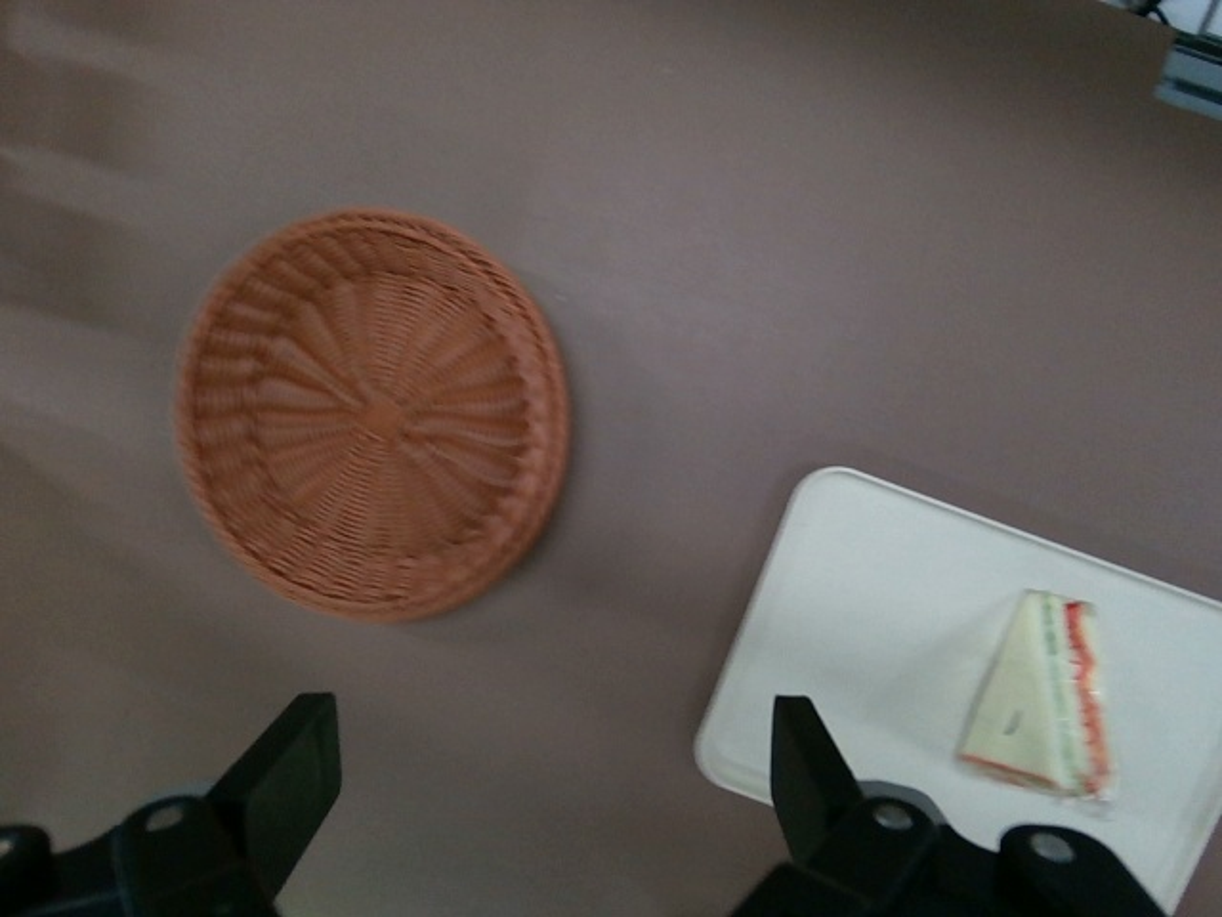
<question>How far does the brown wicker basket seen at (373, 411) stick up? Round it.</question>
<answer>6 centimetres</answer>
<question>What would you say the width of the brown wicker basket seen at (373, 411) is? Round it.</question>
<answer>29 centimetres</answer>
